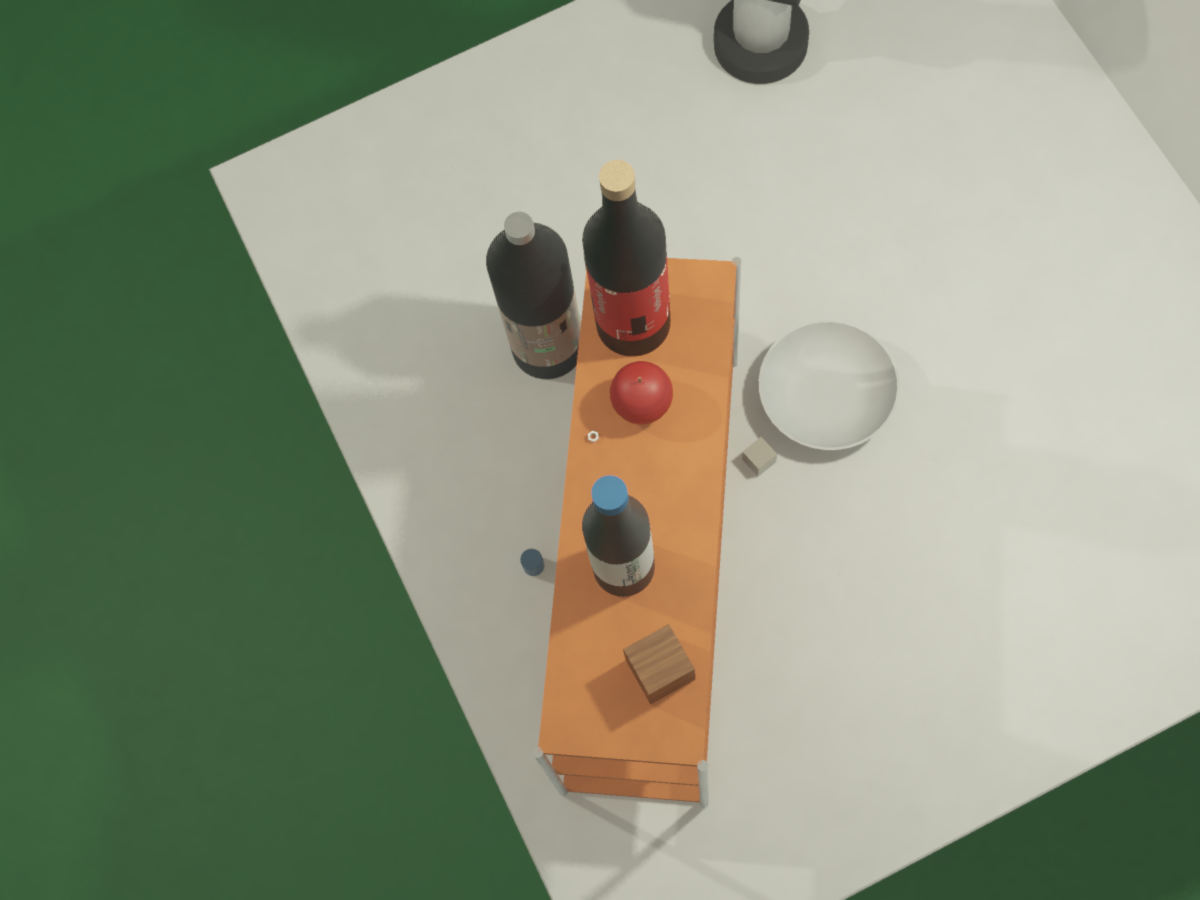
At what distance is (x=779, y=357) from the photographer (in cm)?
187.0

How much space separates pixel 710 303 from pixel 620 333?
11.8cm

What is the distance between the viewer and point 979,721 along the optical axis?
173.8cm

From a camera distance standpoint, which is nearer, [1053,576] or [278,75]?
[1053,576]

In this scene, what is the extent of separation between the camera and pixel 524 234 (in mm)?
1624

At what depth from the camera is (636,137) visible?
2.01 meters

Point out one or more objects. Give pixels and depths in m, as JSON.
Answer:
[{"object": "block", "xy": [659, 664], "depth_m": 1.457}]

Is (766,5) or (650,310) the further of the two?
(766,5)

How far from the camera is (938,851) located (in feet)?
7.71

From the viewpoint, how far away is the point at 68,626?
100.50 inches

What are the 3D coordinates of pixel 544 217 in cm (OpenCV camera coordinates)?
(-6.9, -28.7, 197.8)

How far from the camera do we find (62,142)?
112.39 inches

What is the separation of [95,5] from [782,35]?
60.61 inches

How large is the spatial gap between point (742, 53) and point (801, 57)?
0.247ft

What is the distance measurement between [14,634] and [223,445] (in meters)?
0.44

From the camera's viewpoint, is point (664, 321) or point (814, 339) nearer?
point (664, 321)

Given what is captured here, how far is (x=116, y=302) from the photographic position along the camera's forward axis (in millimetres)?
2741

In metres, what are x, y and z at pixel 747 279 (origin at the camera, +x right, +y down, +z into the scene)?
(0.178, -0.206, 1.932)
